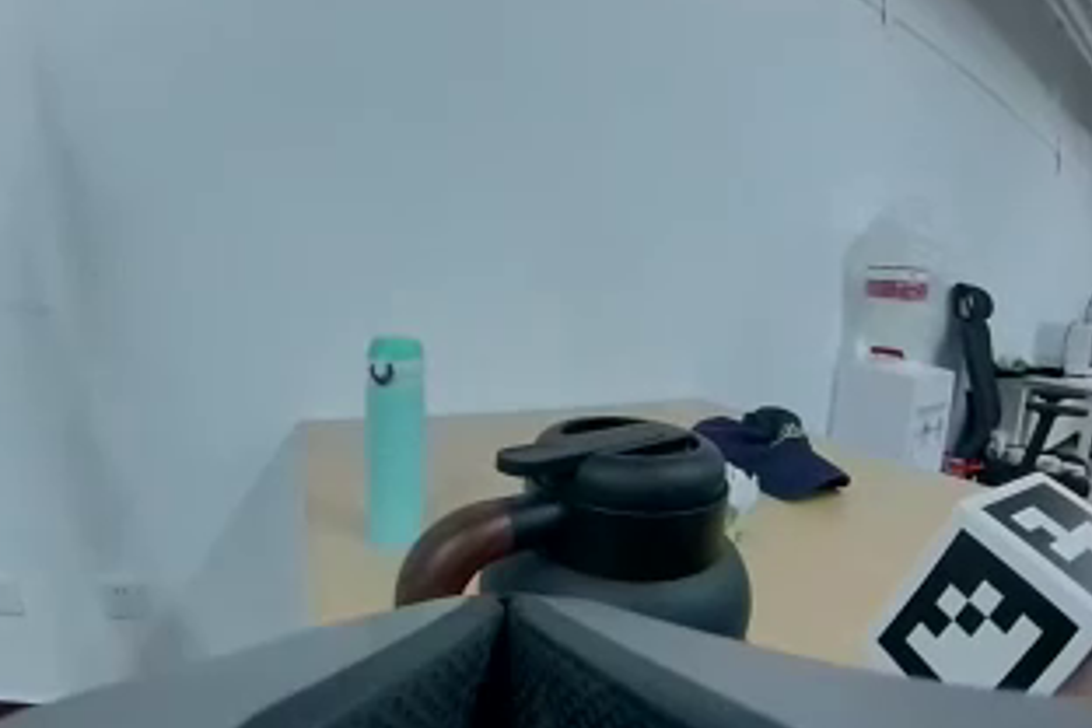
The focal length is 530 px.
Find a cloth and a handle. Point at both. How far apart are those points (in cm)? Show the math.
Cloth: pixel (764, 442), depth ≈ 80.4 cm
Handle: pixel (491, 530), depth ≈ 19.9 cm
Gap in the image plane ≈ 43.8 cm
Depth gap = 80.4 − 19.9 = 60.5 cm
Total distance = √(gap in the image plane² + depth gap²) = √(43.8² + 60.5²) = 74.7 cm
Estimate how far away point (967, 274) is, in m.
2.176
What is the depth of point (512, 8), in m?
1.132
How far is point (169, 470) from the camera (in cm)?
96.9
